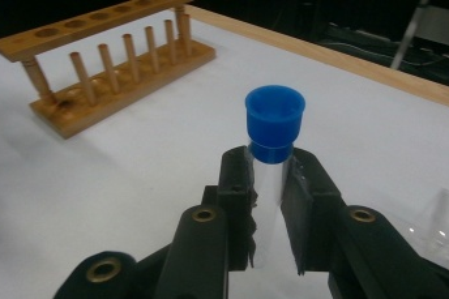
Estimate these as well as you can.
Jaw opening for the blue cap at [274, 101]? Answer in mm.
Maybe 14 mm.
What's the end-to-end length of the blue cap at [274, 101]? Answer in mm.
I'd say 21 mm.
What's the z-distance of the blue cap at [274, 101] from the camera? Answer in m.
0.076 m, roughly.
